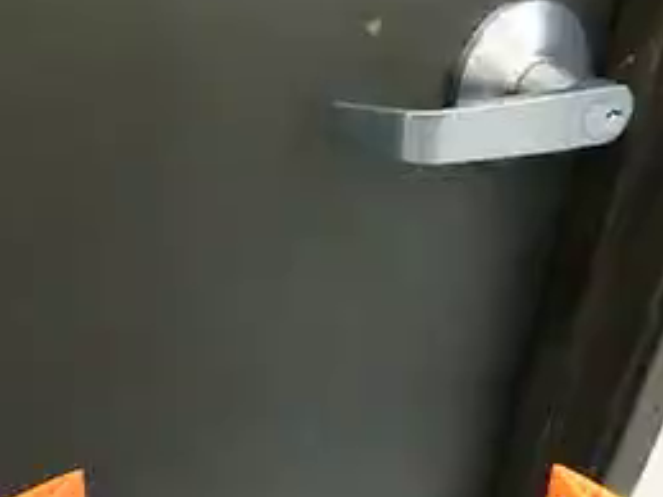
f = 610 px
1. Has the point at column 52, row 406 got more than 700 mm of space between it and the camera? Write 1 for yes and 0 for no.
0
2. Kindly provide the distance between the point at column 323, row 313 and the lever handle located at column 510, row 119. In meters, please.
Best guess: 0.157 m.
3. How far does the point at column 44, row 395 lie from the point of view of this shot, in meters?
0.324 m.
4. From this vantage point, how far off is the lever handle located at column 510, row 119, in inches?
The camera is 11.4 in from the lever handle located at column 510, row 119.
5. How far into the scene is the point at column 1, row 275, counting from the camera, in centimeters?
Looks like 29.2 cm.
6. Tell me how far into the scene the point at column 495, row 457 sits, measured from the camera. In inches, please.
Close to 20.1 in.
